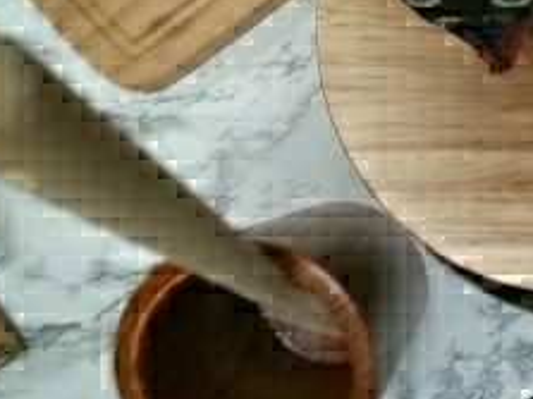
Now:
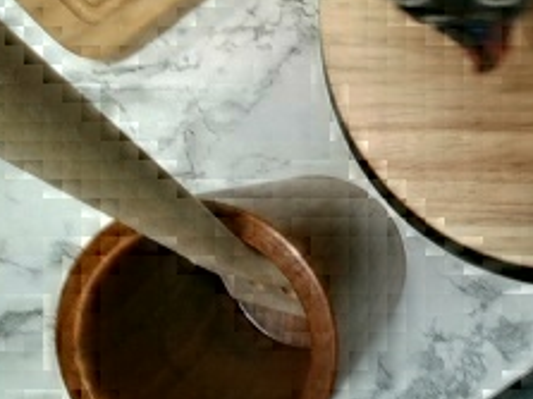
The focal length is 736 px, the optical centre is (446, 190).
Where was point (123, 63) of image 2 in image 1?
[161, 93]
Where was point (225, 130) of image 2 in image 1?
[258, 157]
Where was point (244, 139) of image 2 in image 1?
[276, 165]
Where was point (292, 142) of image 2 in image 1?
[322, 169]
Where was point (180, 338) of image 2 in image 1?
[220, 358]
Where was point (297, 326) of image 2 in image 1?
[325, 344]
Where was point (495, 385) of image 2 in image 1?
out of view
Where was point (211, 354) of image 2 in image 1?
[248, 373]
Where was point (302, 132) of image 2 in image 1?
[331, 160]
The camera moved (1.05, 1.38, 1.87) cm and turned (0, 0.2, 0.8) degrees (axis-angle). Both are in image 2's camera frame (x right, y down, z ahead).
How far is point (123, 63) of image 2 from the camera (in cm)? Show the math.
In image 1: (161, 93)
Lens distortion: small
With the camera's turn undone = (161, 93) rotated by (0, -0.2, -0.8) degrees = (157, 97)
Shift in x = 157 − 123 = 34 px
Pixels from centre = 157 − 446 = -289 px
Depth = (focal length × move right − pixels from centre × move ahead) / shift = (736 × 1.05 − (-289) × 1.87) / 34 = (772.8 − (-540.43)) / 34 = 1313.23 / 34 = 38.6 cm
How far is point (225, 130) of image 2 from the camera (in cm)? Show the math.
In image 1: (258, 157)
Lens distortion: small
With the camera's turn undone = (258, 157) rotated by (0, -0.2, -0.8) degrees = (255, 160)
Shift in x = 255 − 225 = 30 px
Pixels from centre = 255 − 446 = -191 px
Depth = (focal length × move right − pixels from centre × move ahead) / shift = (736 × 1.05 − (-191) × 1.87) / 30 = (772.8 − (-357.17)) / 30 = 1129.97 / 30 = 37.7 cm
